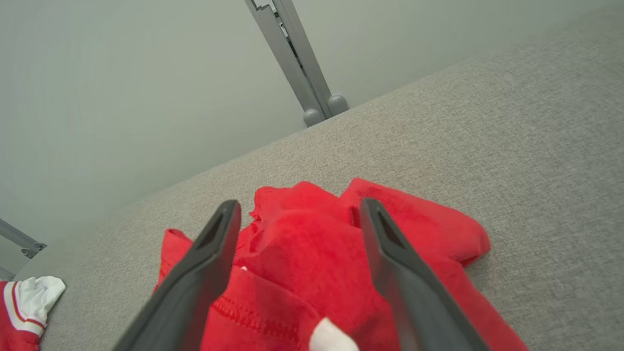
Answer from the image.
By my estimate, the spot at pixel (176,179) is 693 mm from the camera.
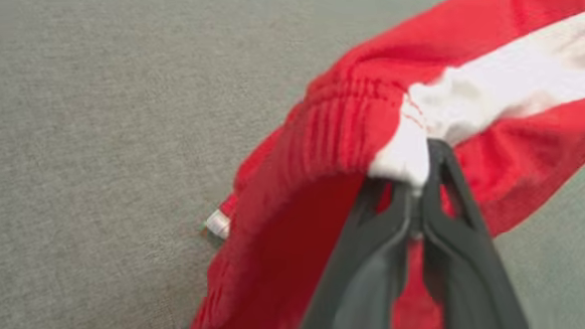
By my estimate, the spot at pixel (111,279) is 270 mm from the camera.
